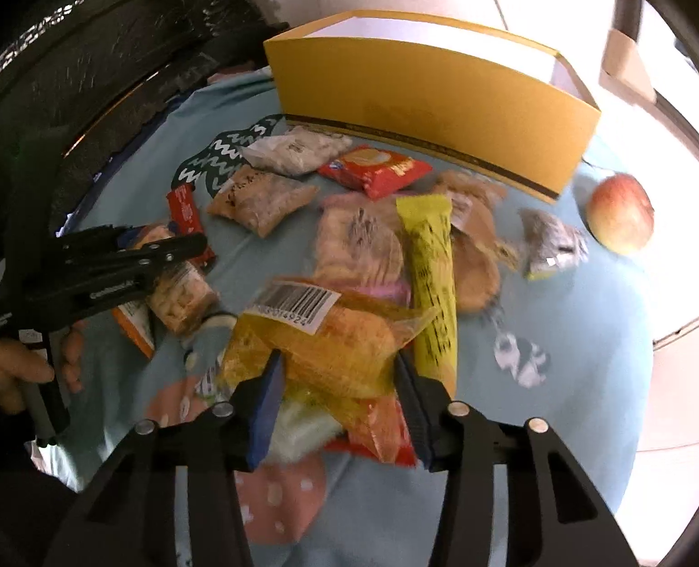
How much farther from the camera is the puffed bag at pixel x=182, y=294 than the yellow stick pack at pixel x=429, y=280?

My estimate is 2.7 cm.

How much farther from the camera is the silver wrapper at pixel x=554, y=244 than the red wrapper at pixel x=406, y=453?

My estimate is 3.8 cm.

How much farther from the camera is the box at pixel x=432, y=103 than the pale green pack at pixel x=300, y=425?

My estimate is 7.2 cm.

